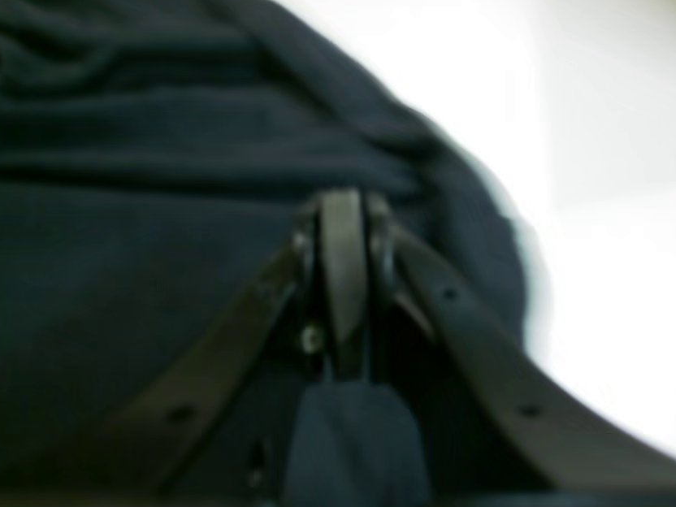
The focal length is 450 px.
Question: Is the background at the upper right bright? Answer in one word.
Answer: Yes

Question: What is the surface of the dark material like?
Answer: It is plain, with soft folds and wrinkles.

Question: What depth would a depth sensor at the camera report for the spot at [170, 140]?
Answer: roughly 19.4 centimetres

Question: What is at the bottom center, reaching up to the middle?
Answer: A dark robot gripper

Question: Does the camera see the spot at [528, 96] at a greater distance than the spot at [669, 353]? (yes/no)
Answer: yes

